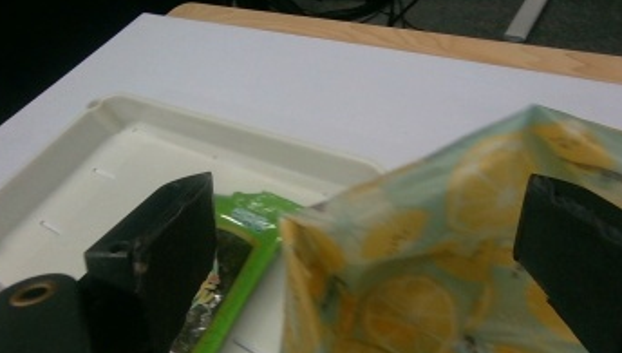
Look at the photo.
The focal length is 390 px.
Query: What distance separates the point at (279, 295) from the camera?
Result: about 25.7 centimetres
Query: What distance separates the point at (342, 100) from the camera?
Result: about 36.1 centimetres
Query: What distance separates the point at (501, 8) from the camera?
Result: about 143.0 centimetres
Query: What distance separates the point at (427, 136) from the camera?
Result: about 31.1 centimetres
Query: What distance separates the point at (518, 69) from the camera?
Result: about 33.0 centimetres
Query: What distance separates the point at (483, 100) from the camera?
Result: about 31.9 centimetres
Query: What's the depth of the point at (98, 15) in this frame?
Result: about 111.6 centimetres
